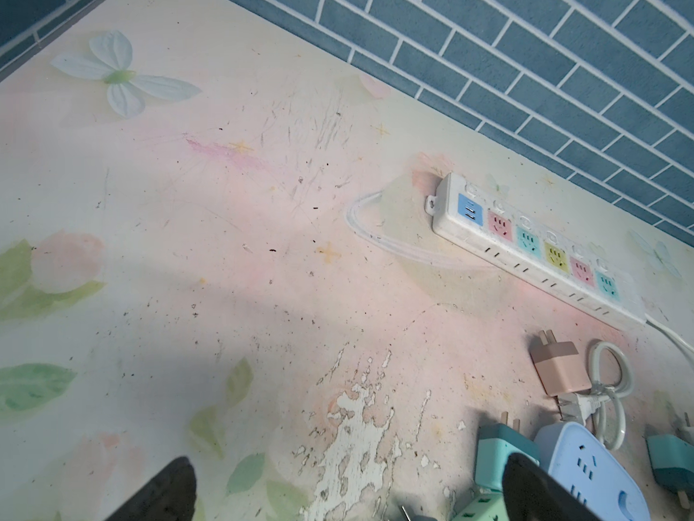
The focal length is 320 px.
If the end effector wanted to touch the teal plug @ 679,472, how should it shift along each of its own axes?
Answer:
325 millimetres right, 208 millimetres down and 133 millimetres forward in the hand's frame.
Need the left-right offset of the square power strip @ 476,219 wrt the fingertips.
Answer:
From here, 145 millimetres right.
How far off is the square power strip @ 476,219 from whoever took this picture?
Answer:
That's 356 millimetres.
